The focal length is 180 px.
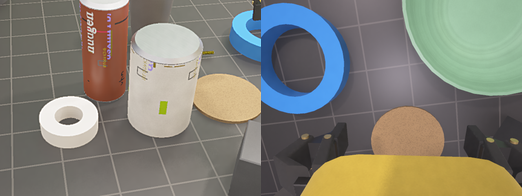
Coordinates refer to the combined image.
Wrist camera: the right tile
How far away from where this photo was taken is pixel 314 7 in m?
0.199

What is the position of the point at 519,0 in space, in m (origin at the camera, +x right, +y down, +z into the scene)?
(0.134, -0.102, 0.186)

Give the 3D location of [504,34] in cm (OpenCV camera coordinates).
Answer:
(12.3, -6.9, 19.4)

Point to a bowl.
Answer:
(469, 42)

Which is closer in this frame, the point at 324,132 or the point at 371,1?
the point at 371,1

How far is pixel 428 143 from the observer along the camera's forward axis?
22.5cm

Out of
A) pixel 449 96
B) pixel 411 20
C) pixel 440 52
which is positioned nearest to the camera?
pixel 411 20

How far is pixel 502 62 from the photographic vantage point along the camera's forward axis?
0.626ft

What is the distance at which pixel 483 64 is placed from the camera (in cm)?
19.3

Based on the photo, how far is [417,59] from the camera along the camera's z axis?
8.15 inches

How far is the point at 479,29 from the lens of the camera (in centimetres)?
19.4

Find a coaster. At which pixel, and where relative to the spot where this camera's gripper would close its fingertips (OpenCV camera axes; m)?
(407, 133), offset (0.010, 0.015, 0.083)

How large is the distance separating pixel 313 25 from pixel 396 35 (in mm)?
88

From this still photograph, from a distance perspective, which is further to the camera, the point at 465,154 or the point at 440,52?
the point at 465,154

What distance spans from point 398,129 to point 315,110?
109 millimetres

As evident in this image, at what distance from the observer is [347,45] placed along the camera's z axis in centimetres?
20.7

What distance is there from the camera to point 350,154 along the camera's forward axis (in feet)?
0.777

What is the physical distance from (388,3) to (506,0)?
0.409 feet

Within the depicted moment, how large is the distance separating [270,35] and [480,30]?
0.230 meters
